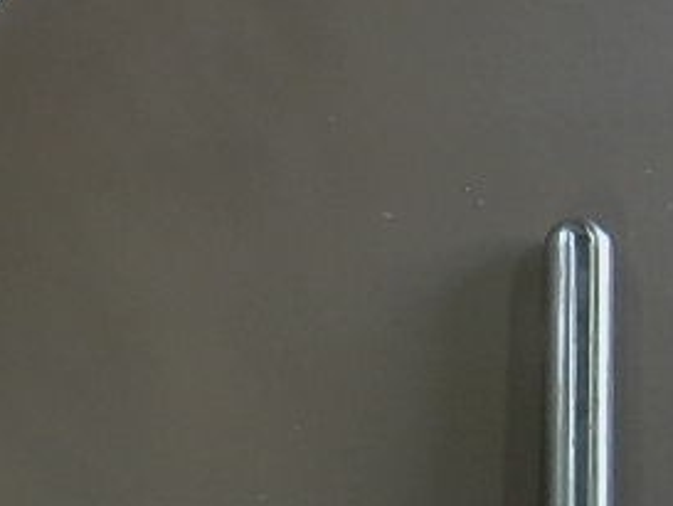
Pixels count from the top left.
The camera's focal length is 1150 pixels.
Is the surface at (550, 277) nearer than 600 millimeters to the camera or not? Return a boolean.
true
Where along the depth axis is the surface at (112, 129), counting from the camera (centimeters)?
Close to 42.3 centimeters.
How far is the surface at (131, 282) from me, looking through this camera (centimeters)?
It's roughly 41.4 centimeters from the lens.
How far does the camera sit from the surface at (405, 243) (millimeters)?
That's 428 millimeters.
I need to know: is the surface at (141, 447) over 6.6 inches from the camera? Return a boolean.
true
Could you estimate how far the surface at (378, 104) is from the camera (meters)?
Approximately 0.436 meters.
